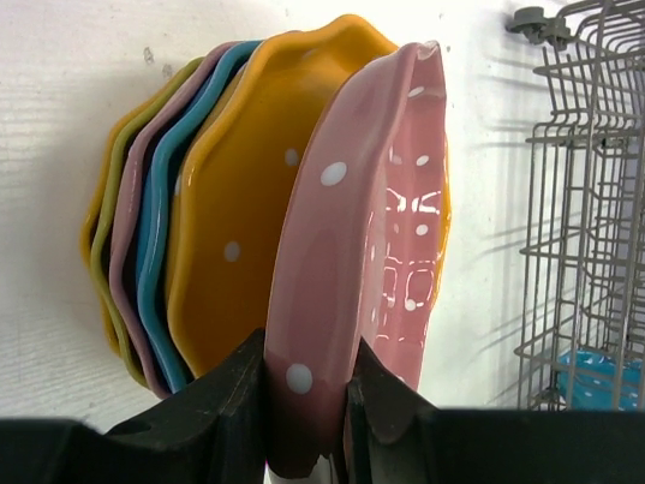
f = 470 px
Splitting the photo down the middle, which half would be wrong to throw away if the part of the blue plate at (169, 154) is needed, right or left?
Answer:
Left
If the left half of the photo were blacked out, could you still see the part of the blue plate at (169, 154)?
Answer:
No
